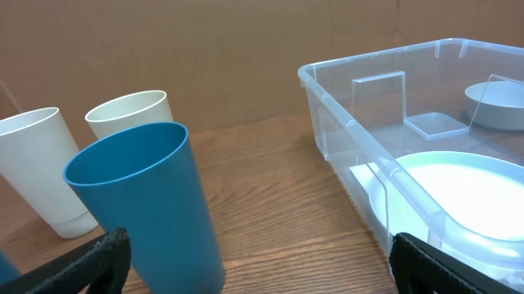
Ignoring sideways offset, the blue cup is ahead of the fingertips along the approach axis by 68 millimeters.
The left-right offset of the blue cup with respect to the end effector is 80 millimeters left.
